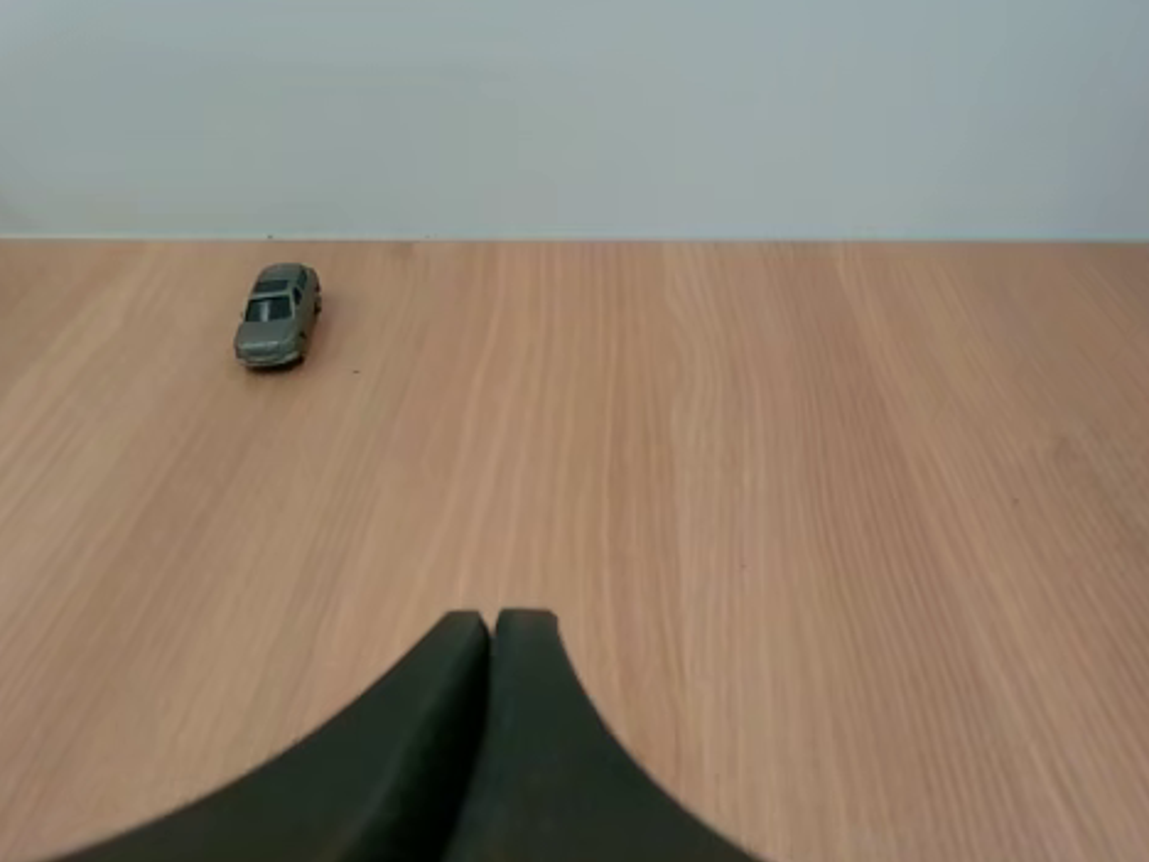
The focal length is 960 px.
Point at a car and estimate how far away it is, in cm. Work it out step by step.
Location: (283, 308)
Opposite edges: (245, 305), (311, 327)
Span in pixels = sqrt((311 - 245)^2 + (327 - 305)^2) = 70 px
Real span: about 2.8 cm
Depth = focal length * real span / span in pixels = 960 * 2.8 / 70 = 38.4 cm
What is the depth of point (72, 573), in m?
0.300
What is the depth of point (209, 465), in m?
0.344
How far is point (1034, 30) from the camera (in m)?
0.426
